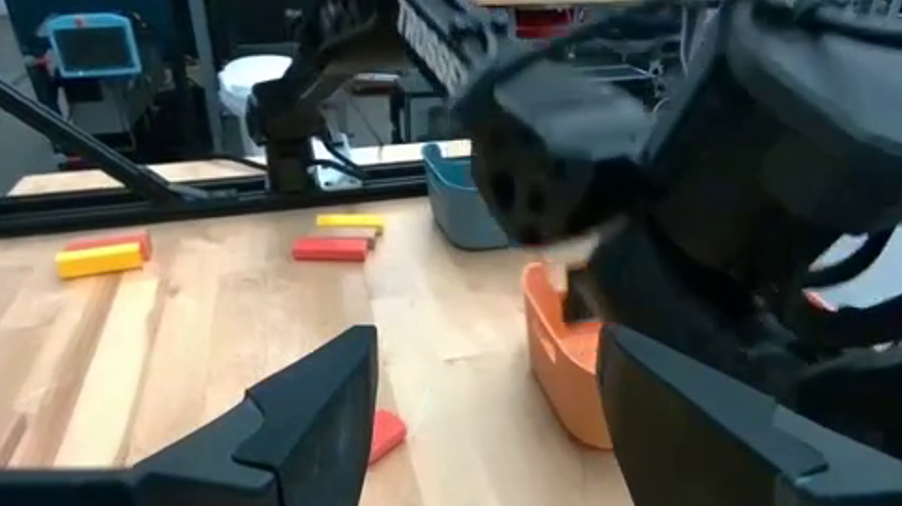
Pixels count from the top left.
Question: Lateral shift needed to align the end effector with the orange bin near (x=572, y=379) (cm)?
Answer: right: 7.5 cm

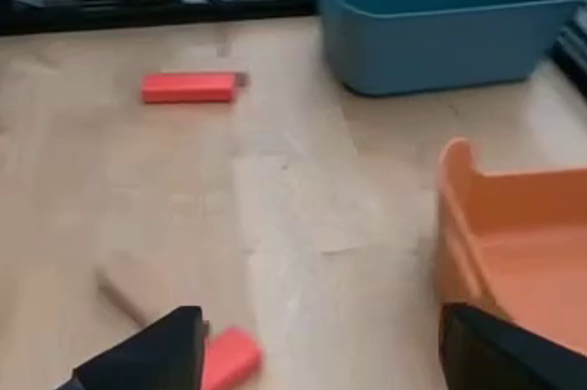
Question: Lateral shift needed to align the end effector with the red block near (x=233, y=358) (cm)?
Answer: left: 3.0 cm

